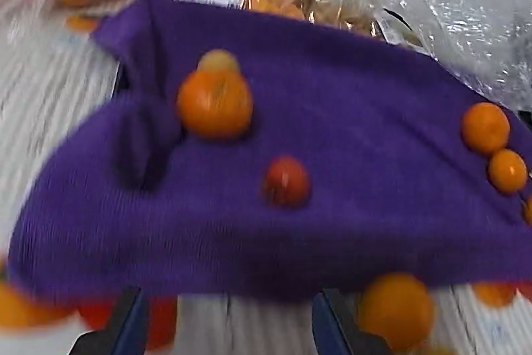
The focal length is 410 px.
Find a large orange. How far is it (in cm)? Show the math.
Position in the image: (215, 104)
Opposite edges: (176, 103), (253, 106)
Size in the image = √((253 - 176)² + (106 - 103)²) = 77 px
Physical size ≈ 4.0 cm
Distance = focal length · physical size / size in the image = 410 · 4.0 / 77 = 21.3 cm
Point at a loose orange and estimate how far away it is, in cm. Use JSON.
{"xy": [395, 310], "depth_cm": 14.8}
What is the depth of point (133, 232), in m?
0.141
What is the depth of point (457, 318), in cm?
18.2
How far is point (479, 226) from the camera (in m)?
0.176
